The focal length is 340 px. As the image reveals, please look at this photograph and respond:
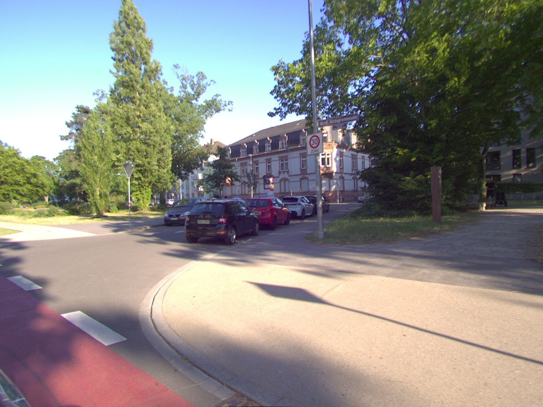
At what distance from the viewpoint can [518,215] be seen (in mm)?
12639

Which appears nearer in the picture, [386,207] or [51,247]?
[51,247]

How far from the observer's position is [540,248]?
6.67 meters

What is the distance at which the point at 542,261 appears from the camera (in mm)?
5835

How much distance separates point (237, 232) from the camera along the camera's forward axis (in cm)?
1164

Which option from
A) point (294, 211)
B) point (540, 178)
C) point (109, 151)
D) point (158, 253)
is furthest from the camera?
point (540, 178)

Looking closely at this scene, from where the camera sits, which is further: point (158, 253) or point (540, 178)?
point (540, 178)

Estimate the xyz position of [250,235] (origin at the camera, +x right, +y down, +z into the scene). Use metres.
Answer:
(-0.81, 1.24, 13.34)

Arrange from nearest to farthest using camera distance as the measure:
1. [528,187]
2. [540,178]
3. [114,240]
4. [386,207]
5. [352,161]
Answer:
[114,240] → [386,207] → [528,187] → [540,178] → [352,161]

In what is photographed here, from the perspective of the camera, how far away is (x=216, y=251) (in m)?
9.61

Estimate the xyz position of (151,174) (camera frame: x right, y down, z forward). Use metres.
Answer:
(-11.79, -2.73, 32.69)

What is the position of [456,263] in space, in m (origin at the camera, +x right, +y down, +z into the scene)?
(3.23, 1.03, 6.04)

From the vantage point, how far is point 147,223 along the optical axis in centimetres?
2048

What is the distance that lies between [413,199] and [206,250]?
10680 mm

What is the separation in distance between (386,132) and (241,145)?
54658 millimetres

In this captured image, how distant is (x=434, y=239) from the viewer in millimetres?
8479

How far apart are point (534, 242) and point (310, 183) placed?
48.7 metres

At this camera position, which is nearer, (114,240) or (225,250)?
(225,250)

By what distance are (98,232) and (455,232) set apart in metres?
15.4

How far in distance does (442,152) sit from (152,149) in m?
24.8

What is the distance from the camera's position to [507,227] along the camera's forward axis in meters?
9.65

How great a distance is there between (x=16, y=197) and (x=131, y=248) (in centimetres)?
5130

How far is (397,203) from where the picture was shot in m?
17.3
